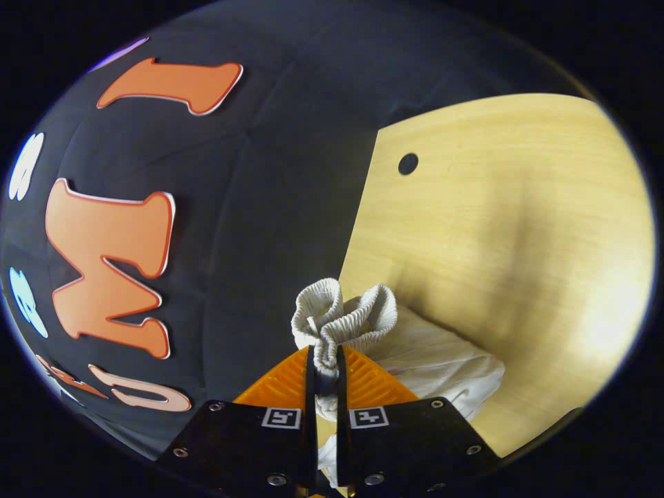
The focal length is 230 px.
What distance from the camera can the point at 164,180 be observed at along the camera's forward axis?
0.884ft

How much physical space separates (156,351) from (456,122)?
0.79 metres

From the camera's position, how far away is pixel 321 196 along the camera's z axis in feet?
1.49

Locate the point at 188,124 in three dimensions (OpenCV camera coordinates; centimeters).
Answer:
(-24.4, -25.0, 26.2)

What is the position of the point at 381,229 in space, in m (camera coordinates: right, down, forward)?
(0.101, -0.044, 0.443)

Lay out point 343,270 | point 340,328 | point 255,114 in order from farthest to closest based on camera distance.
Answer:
1. point 343,270
2. point 255,114
3. point 340,328

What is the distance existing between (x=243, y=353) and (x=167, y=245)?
31.2cm

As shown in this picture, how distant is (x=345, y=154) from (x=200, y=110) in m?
0.34

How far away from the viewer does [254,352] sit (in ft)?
1.43

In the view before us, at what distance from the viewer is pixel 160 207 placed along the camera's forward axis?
27.6 centimetres

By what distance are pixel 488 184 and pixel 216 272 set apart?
472 millimetres

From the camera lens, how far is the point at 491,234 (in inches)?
9.12

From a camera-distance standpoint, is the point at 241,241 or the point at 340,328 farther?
the point at 241,241

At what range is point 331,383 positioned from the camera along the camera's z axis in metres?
0.10

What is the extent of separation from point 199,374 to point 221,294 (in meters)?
0.26

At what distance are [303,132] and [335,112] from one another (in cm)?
11.7

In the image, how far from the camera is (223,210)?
34.3cm

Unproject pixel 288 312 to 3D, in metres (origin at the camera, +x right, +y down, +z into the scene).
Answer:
(-0.097, 0.162, 0.466)

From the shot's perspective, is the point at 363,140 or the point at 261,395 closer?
the point at 261,395

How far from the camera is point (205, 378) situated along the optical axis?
37.8 cm

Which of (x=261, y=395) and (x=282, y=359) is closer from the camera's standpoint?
(x=261, y=395)

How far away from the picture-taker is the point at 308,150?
0.41 metres

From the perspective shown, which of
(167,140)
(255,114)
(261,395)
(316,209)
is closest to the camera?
(261,395)
